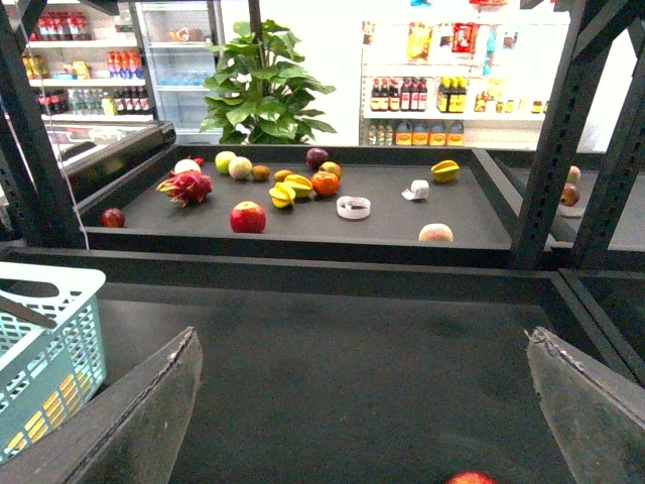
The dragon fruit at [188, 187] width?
It's about 142mm across.
